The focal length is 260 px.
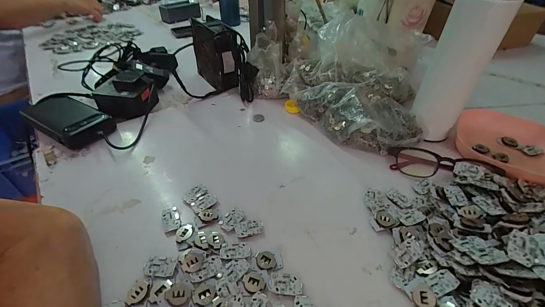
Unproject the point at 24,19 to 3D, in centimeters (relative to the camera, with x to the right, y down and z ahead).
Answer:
(-79.0, -42.6, 83.8)

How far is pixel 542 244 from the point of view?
0.725 ft

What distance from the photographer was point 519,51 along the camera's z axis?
27.75 inches

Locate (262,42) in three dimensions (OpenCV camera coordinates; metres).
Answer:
(-0.019, -0.208, 0.492)

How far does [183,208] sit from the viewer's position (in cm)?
30.3

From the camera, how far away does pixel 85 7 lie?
924 mm

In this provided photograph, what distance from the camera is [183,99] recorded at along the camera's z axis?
51.5 cm

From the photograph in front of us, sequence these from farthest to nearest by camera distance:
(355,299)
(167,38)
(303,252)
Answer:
(167,38), (303,252), (355,299)

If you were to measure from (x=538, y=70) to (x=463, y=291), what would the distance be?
26.97 inches

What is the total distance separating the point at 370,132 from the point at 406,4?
31.6 cm

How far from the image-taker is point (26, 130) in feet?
2.87

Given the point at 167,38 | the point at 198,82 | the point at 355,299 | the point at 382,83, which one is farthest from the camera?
the point at 167,38

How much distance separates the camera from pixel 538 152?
38.2cm

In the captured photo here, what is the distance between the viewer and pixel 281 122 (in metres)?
0.44

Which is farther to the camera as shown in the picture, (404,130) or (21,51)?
(21,51)

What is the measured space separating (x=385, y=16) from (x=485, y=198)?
16.95 inches

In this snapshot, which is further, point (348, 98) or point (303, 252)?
point (348, 98)

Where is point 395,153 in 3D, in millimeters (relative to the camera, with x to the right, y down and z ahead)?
(170, 0, 363)

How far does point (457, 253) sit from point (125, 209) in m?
0.34

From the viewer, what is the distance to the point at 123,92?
0.44m

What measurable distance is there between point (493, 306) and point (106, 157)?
0.46m

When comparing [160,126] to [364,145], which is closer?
[364,145]

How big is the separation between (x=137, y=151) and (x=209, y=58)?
0.816ft
